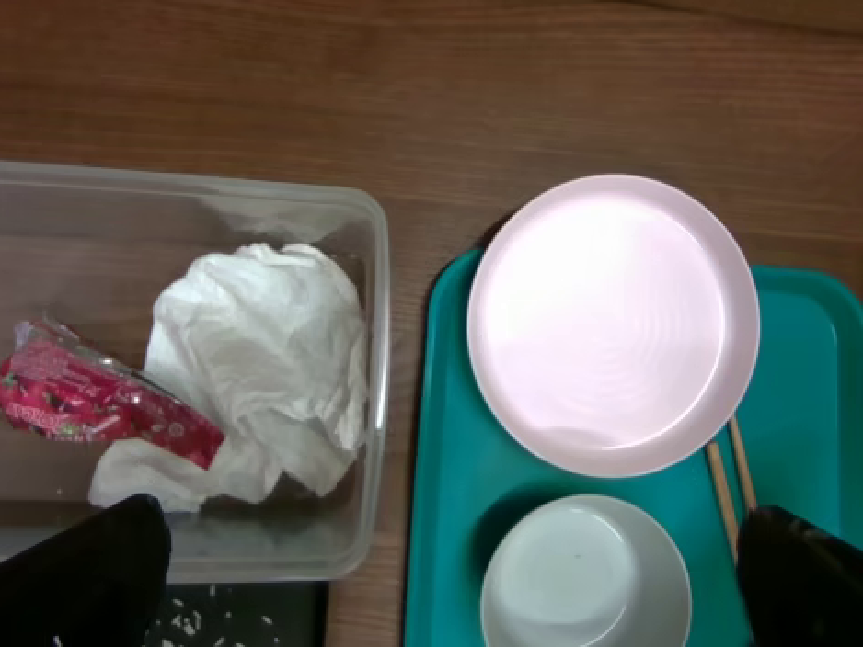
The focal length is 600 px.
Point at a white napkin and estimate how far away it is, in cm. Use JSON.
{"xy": [256, 344], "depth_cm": 34.8}
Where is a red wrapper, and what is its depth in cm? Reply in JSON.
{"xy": [69, 396], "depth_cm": 32.6}
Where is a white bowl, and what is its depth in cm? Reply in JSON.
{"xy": [587, 585], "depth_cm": 37.2}
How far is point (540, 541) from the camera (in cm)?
36.9
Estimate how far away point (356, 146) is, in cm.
39.6
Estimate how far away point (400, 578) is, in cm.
36.7
